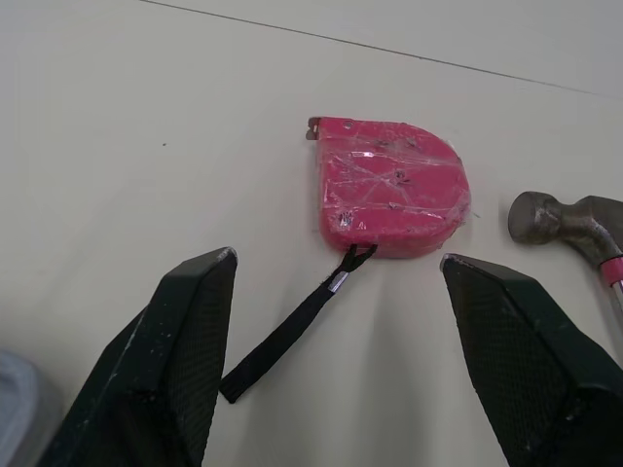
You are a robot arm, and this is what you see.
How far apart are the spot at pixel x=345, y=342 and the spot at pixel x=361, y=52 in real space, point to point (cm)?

16.4 cm.

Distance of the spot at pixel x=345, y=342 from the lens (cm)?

12.3 cm.

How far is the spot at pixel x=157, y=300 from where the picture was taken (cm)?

6.8 cm.

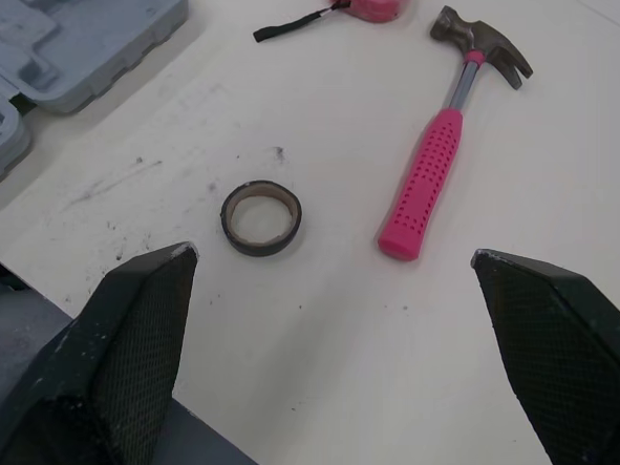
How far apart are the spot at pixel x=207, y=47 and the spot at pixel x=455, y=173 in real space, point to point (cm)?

17.2 cm.

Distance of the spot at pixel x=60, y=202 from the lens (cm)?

21.6 cm.

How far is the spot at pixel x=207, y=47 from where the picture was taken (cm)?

25.5 cm.

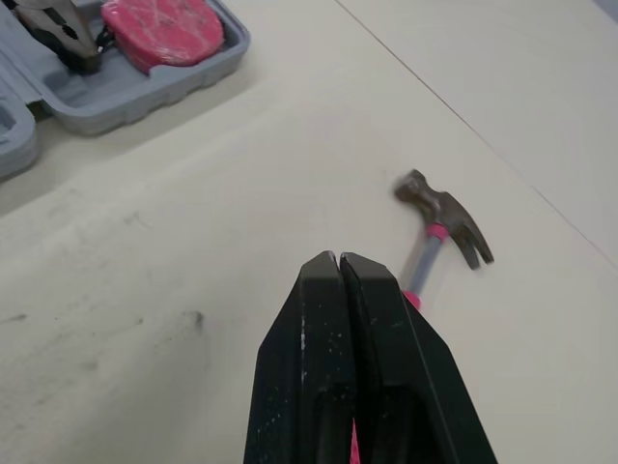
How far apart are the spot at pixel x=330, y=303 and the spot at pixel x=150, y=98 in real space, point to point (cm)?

17.2 cm.

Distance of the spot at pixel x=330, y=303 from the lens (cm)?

7.0 cm.

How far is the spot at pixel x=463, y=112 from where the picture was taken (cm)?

29.7 cm.

